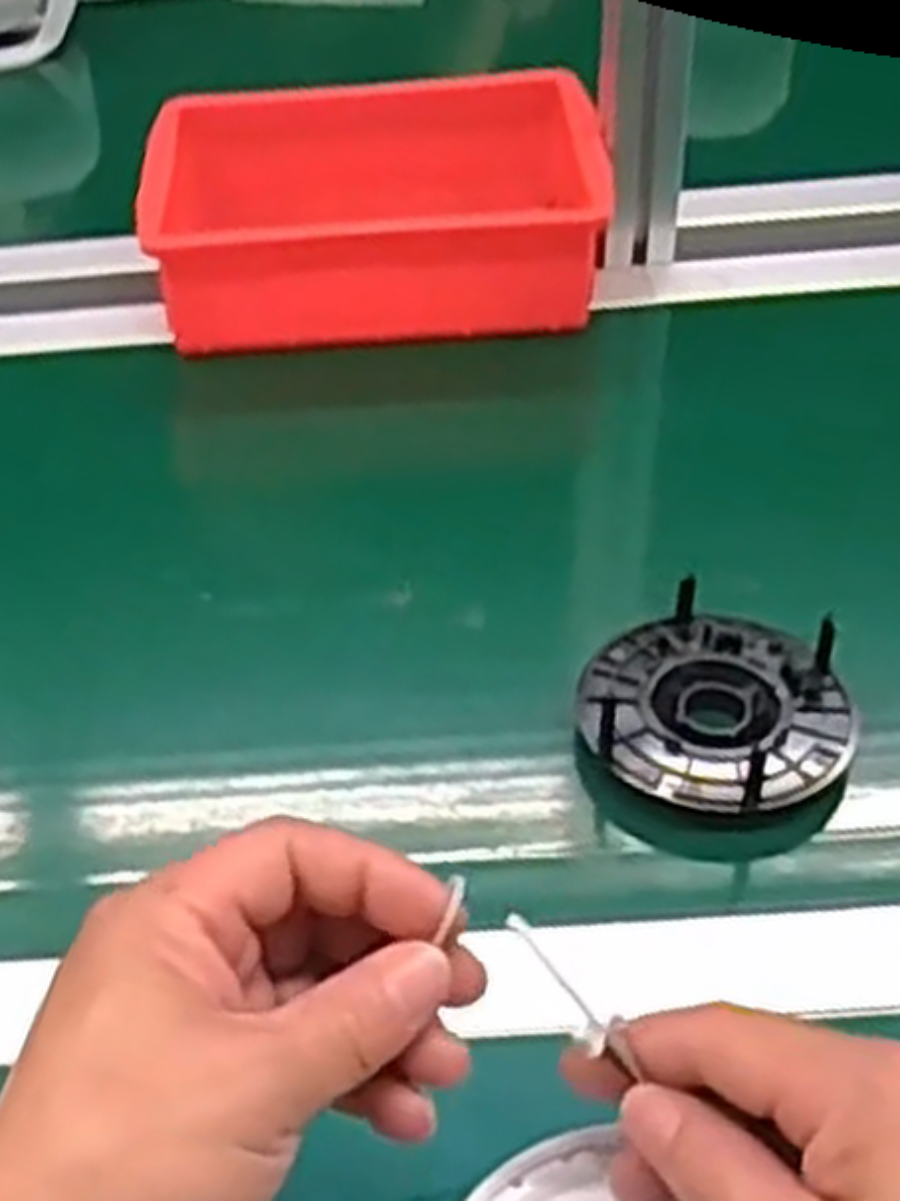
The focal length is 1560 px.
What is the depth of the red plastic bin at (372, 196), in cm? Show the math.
Edges: (135, 229), (613, 196)
True size ~ 26.8 cm
Size in the image = sqrt((613 - 135)**2 + (229 - 196)**2) = 479 px
Depth = focal length * true size / size in the image = 1560 * 26.8 / 479 = 87.3 cm
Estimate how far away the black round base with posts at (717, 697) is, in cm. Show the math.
Edges: (574, 713), (857, 713)
True size ~ 11.1 cm
Size in the image = 857 - 574 = 283 px
Depth = focal length * true size / size in the image = 1560 * 11.1 / 283 = 61.2 cm
